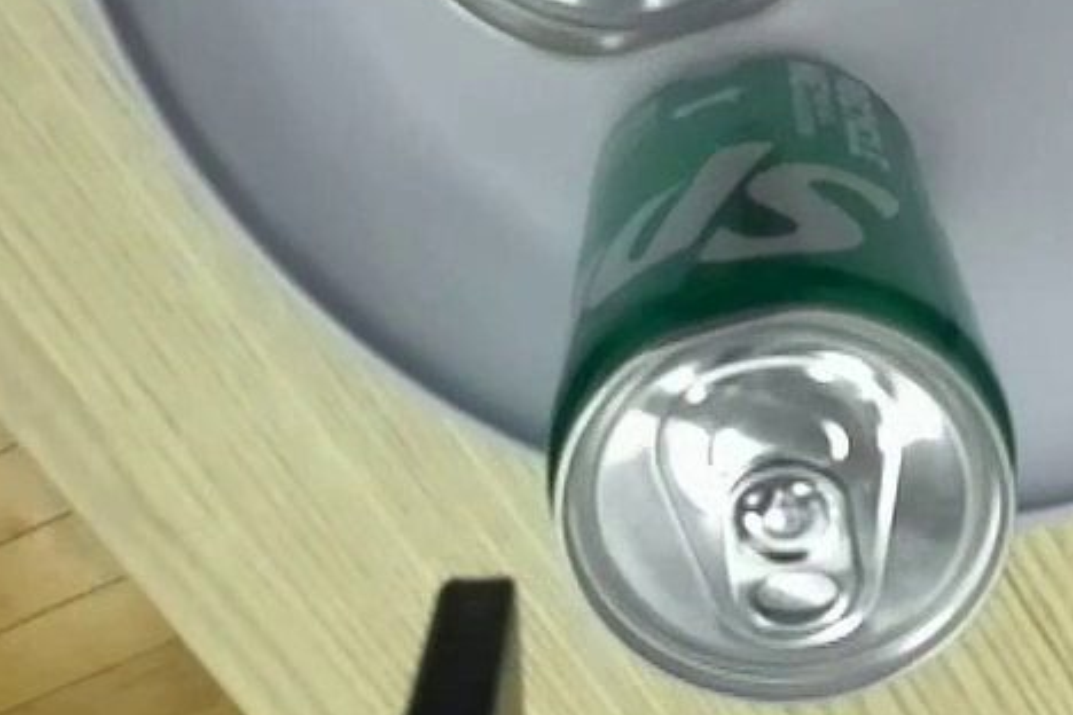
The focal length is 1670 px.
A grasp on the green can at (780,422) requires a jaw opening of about 52 mm.
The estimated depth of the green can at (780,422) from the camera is 190 mm.
